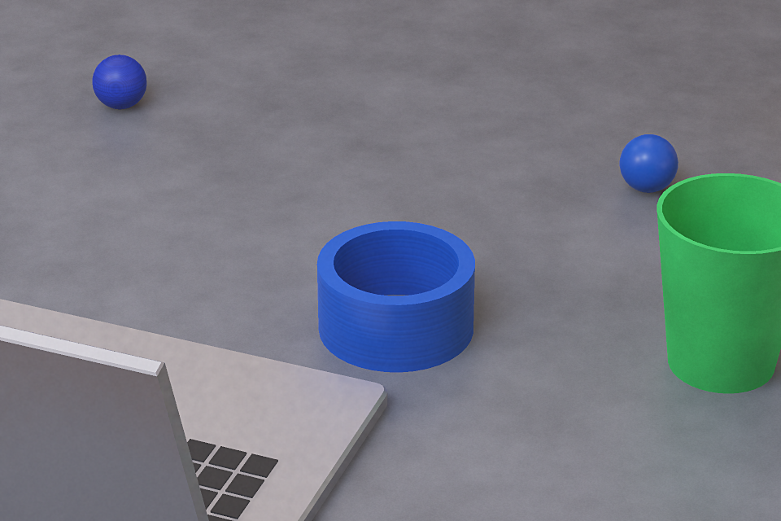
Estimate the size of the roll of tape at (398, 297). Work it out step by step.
Actual span: about 9.3 cm
Endpoints: (318, 297), (473, 297)
Span in the image = 473 - 318 = 155 px
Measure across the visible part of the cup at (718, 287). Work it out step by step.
Actual span: about 12.9 cm
Endpoints: (718, 173), (718, 392)
Span in the image = 392 - 173 = 219 px
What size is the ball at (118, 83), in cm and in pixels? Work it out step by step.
Actual span: about 3.9 cm
Endpoints: (107, 106), (131, 58)
Span in the image = sqrt((131 - 107)^2 + (106 - 58)^2) = 54 px
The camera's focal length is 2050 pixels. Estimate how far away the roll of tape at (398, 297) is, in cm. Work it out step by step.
Distance from the camera = focal length * actual span / span in the image = 2050 * 9.3 / 155 = 123.0 cm
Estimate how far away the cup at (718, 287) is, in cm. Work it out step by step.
Distance from the camera = focal length * actual span / span in the image = 2050 * 12.9 / 219 = 120.8 cm
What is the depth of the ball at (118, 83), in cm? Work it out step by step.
Distance from the camera = focal length * actual span / span in the image = 2050 * 3.9 / 54 = 148.1 cm
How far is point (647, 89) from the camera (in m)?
1.539
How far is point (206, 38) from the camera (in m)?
1.613
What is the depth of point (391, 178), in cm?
142.4
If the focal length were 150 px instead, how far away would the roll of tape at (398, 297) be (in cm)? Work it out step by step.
Distance from the camera = focal length * actual span / span in the image = 150 * 9.3 / 155 = 9.0 cm
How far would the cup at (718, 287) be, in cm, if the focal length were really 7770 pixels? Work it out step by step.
Distance from the camera = focal length * actual span / span in the image = 7770 * 12.9 / 219 = 457.7 cm
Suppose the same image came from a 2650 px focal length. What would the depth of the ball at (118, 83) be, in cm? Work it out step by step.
Distance from the camera = focal length * actual span / span in the image = 2650 * 3.9 / 54 = 191.4 cm
